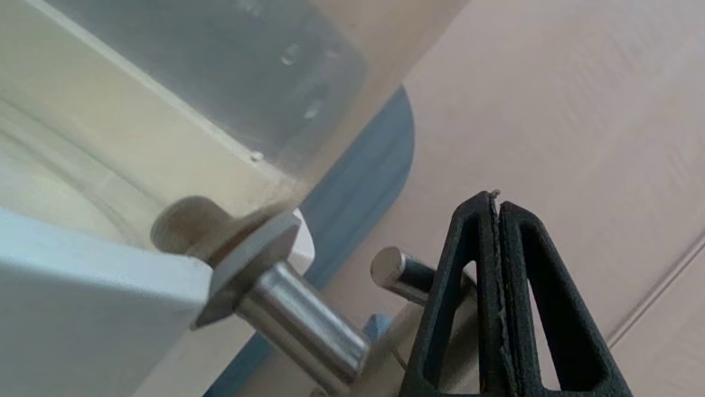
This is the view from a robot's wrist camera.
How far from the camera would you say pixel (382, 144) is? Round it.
92 cm.
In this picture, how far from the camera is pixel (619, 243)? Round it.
91 cm.
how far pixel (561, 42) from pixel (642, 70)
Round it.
14 cm.
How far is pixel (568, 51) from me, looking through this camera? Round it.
89 cm.
